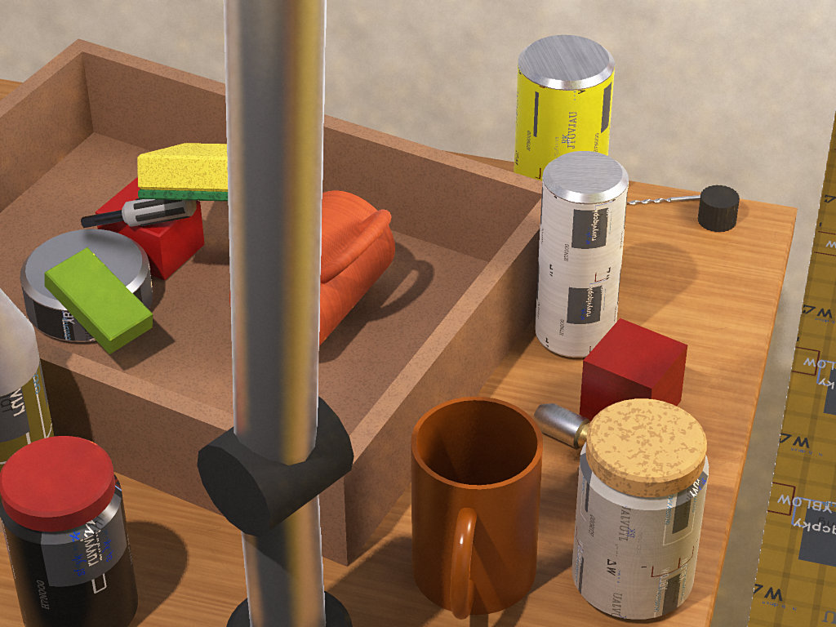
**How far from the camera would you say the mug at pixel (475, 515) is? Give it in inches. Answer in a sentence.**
Its depth is about 39.0 in.

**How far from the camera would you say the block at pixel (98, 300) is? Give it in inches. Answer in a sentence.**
Its depth is about 46.5 in.

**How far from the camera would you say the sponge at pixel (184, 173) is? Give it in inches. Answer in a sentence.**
Its depth is about 46.3 in.

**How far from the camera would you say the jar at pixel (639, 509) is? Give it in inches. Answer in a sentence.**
Its depth is about 38.6 in.

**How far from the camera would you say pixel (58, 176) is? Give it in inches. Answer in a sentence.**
Its depth is about 53.7 in.

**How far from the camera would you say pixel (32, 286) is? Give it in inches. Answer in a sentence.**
Its depth is about 47.7 in.

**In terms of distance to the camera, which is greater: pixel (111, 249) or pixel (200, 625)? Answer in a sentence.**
Pixel (111, 249) is the farther one.

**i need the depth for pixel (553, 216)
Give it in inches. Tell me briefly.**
Around 45.1 in.

